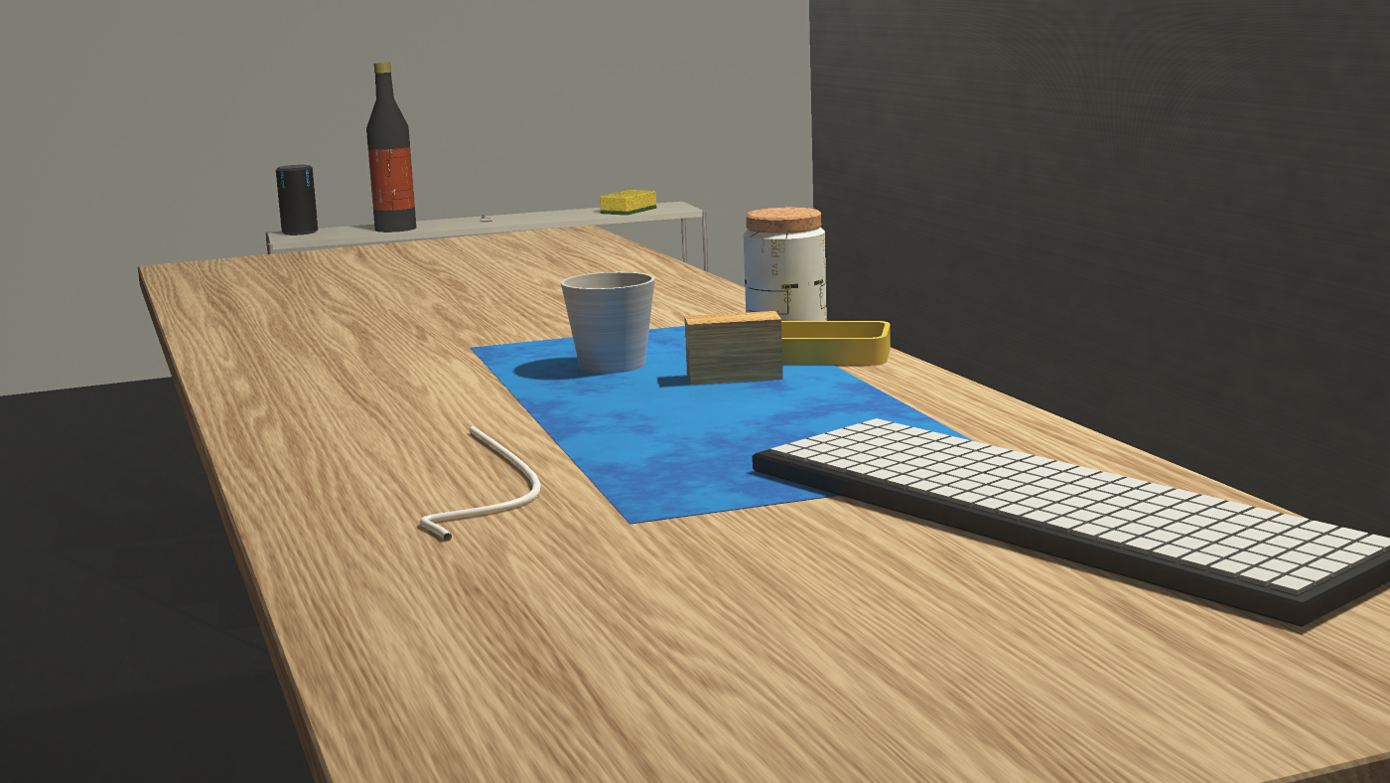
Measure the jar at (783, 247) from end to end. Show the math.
Real size: about 10.8 cm
Opposite edges: (783, 207), (785, 320)
Size in pixels = sqrt((785 - 783)^2 + (320 - 207)^2) = 113 px
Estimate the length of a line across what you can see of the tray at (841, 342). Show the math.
Real size: about 9.7 cm
Opposite edges: (782, 342), (890, 342)
Size in pixels = 890 - 782 = 108 px
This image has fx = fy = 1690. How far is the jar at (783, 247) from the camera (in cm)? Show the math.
Depth = focal length * real size / size in pixels = 1690 * 10.8 / 113 = 161.5 cm
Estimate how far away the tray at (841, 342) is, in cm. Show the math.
Depth = focal length * real size / size in pixels = 1690 * 9.7 / 108 = 151.8 cm
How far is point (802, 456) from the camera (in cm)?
119.7
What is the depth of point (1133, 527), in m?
1.022
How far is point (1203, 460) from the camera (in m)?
1.763
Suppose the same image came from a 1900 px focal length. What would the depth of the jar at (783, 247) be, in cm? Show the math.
Depth = focal length * real size / size in pixels = 1900 * 10.8 / 113 = 181.6 cm
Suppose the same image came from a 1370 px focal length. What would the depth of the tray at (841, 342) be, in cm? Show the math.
Depth = focal length * real size / size in pixels = 1370 * 9.7 / 108 = 123.0 cm
